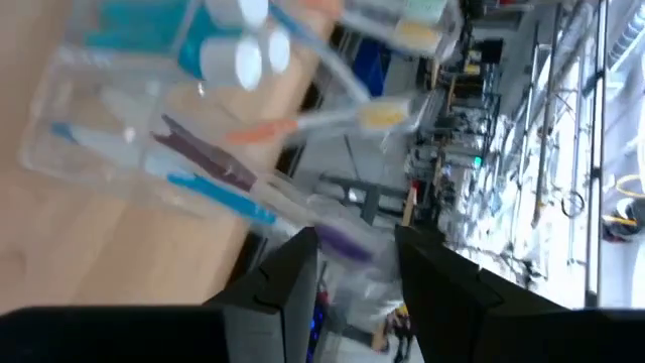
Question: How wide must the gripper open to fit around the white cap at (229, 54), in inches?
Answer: 1.1 inches

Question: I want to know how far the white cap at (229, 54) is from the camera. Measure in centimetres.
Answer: 15.1 centimetres

